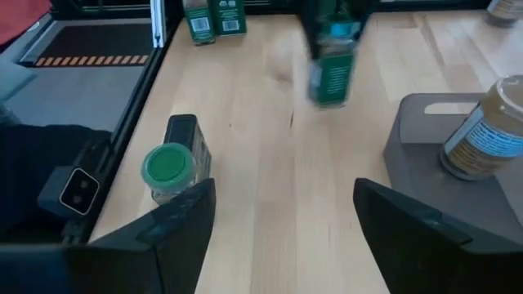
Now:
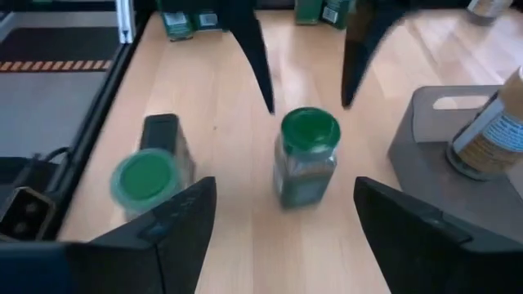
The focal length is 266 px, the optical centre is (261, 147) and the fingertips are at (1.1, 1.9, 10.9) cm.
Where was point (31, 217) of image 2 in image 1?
[84, 192]
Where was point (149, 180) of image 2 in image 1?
[170, 168]
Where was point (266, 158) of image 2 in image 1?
[273, 153]
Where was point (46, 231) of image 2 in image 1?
[94, 203]
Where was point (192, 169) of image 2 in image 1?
[208, 160]
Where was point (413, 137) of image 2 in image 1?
[400, 139]
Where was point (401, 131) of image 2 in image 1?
[392, 133]
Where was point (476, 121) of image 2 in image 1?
[462, 126]
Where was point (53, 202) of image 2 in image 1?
[99, 182]
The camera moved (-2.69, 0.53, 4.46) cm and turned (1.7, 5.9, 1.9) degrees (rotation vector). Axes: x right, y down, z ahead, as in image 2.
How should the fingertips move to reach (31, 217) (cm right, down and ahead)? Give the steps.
Match in image 1: (84, 192)
Lens distortion: small
Without the rotation = (84, 192) rotated by (-1.7, -5.9, -1.9) degrees = (42, 211)
Disparity in x = 42 - 31 = 11 px
Pixels from centre = 42 - 261 = -219 px
Depth = (focal length * move right - pixels from centre * move ahead) / disparity = (266 * (-2.69) - (-219) * 4.46) / 11 = (-715.54 - (-976.74)) / 11 = 261.2 / 11 = 23.7 cm
Right of the camera ≈ -20.8 cm
Down from the camera ≈ 6.4 cm
From the fingertips = (right, down, depth) - fingertips = (-20.8, 6.4, 23.7) - (1.1, 1.9, 10.9) = (-21.9, 4.5, 12.8) cm
Is that point where the fingertips would close? no
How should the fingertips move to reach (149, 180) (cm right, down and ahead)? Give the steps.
Match in image 1: (170, 168)
Lens distortion: small
Without the rotation = (170, 168) rotated by (-1.7, -5.9, -1.9) degrees = (139, 181)
Disparity in x = 139 - 149 = -10 px
Pixels from centre = 139 - 261 = -122 px
Depth = (focal length * move right - pixels from centre * move ahead) / disparity = (266 * (-2.69) - (-122) * 4.46) / (-10) = (-715.54 - (-544.12)) / (-10) = -171.42 / (-10) = 17.1 cm
Right of the camera = (x - centre x) * depth / focal length = (149 - 261) * 17.1 / 266 = -7.2 cm
Down from the camera = (y - centre y) * depth / focal length = (180 - 147) * 17.1 / 266 = 2.1 cm
From the fingertips = (right, down, depth) - fingertips = (-7.2, 2.1, 17.1) - (1.1, 1.9, 10.9) = (-8.3, 0.2, 6.2) cm
Is that point where the fingertips would close? no
